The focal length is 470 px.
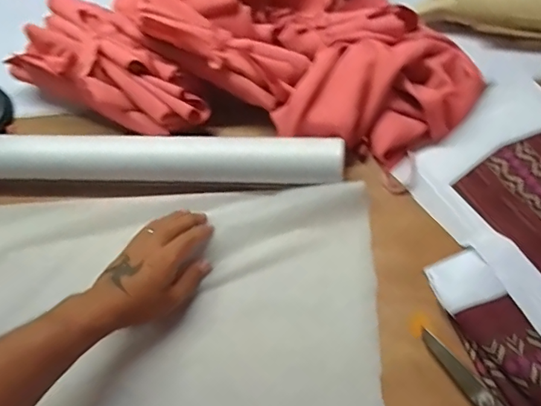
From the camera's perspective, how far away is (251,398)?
503mm

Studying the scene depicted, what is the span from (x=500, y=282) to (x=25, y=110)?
2.249ft

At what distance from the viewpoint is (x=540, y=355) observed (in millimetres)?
441

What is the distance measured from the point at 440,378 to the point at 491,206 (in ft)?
0.716

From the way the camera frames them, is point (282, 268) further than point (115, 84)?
No

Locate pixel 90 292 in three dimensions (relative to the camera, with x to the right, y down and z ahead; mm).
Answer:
(-180, 96, 515)

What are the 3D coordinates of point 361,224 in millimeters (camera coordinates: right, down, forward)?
(112, 28, 565)

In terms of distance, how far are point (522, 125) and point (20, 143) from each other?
627 mm

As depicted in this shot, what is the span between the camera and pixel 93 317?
48.8cm

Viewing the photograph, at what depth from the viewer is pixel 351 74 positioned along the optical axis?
1.930 feet

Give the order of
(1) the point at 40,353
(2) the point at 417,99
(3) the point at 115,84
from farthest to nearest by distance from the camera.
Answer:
(3) the point at 115,84, (2) the point at 417,99, (1) the point at 40,353

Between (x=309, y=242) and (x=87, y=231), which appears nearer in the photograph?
(x=309, y=242)

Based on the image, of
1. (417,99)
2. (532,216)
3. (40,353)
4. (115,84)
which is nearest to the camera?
(40,353)

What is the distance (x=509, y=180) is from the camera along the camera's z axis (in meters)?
0.558

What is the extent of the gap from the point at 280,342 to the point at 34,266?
0.315 m

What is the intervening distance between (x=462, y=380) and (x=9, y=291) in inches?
21.22

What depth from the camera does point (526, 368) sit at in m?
0.425

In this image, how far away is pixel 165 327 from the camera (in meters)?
0.545

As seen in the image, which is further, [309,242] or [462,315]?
[309,242]

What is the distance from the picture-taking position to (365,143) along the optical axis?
0.610 m

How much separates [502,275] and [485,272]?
19 millimetres

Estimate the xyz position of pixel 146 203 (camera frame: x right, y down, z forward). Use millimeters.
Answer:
(-148, 6, 630)

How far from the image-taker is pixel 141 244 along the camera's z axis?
55.8 centimetres
